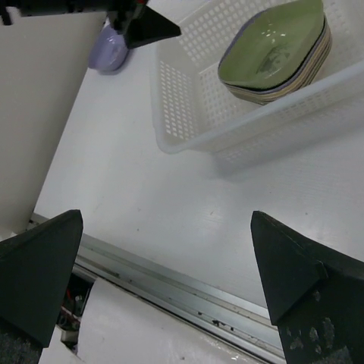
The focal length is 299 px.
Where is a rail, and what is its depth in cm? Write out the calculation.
Pixel: (177, 284)
Edges: (176, 316), (195, 279)
Apparent span = sqrt((195 - 176)**2 + (316 - 279)**2) = 42 px
Real span ~ 6.8 cm
Distance = focal length * real span / apparent span = 299 * 6.8 / 42 = 48.4 cm
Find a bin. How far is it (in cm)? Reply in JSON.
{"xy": [185, 98], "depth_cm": 55.0}
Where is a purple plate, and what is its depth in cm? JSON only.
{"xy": [108, 55], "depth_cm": 83.5}
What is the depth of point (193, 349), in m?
0.43
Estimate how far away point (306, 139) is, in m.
0.43
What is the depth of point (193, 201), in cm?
51.4
